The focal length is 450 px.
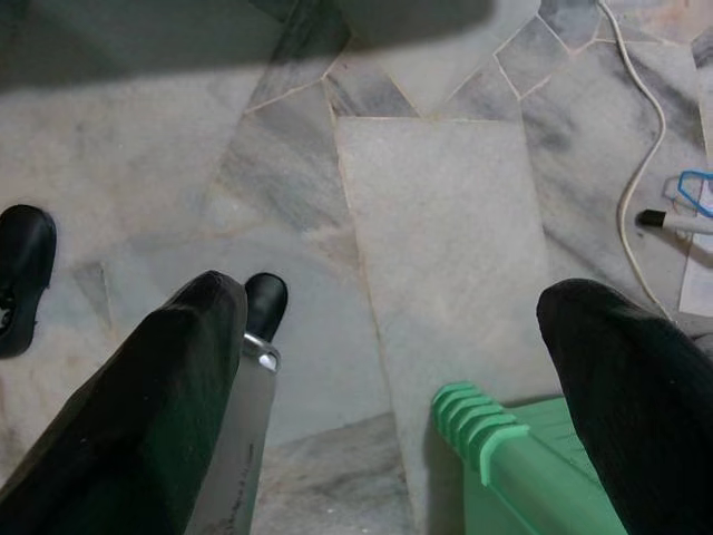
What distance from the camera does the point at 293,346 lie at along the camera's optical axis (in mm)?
655

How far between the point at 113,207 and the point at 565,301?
641mm

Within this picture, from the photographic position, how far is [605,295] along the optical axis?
86mm

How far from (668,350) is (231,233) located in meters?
0.612

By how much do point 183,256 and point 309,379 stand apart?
250 mm

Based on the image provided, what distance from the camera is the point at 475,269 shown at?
0.698m

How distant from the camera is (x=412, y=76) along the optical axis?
670 mm

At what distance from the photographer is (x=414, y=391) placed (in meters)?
0.689

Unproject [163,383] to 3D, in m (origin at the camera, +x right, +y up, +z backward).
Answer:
(-0.027, -0.016, -0.062)

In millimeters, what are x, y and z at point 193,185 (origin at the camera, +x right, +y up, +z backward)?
(-227, 109, -623)

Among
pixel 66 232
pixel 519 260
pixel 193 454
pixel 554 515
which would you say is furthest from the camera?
pixel 519 260

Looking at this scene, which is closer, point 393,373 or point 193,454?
point 193,454

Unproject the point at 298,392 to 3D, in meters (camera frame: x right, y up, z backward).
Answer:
(-0.086, -0.188, -0.660)

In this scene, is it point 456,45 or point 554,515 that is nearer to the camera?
point 554,515

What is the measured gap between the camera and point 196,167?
0.623 metres

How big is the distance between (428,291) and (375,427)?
0.722 feet

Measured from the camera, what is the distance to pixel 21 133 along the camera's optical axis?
1.922ft

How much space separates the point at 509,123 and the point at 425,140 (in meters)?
0.142

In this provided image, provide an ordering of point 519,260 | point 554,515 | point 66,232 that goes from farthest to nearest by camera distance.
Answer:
1. point 519,260
2. point 66,232
3. point 554,515

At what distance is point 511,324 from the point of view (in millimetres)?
711

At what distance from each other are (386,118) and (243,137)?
0.208 metres

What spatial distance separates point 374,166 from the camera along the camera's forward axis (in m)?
0.665

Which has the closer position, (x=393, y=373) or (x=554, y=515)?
(x=554, y=515)
